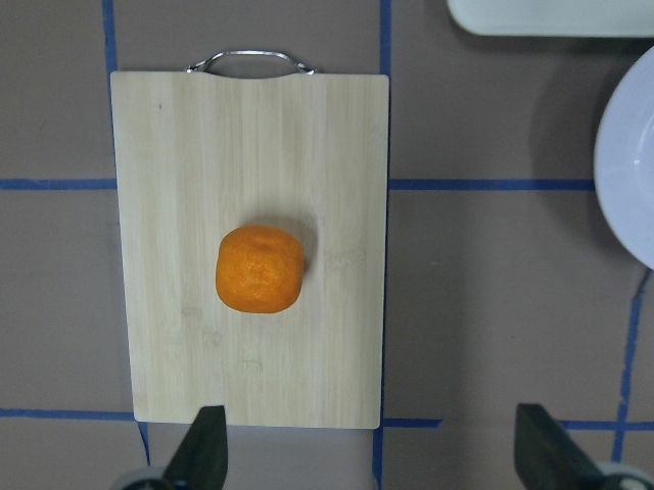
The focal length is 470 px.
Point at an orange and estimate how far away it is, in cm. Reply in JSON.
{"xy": [260, 268], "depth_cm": 35.0}
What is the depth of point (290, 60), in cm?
37.1
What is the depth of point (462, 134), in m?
0.38
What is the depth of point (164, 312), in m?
0.42
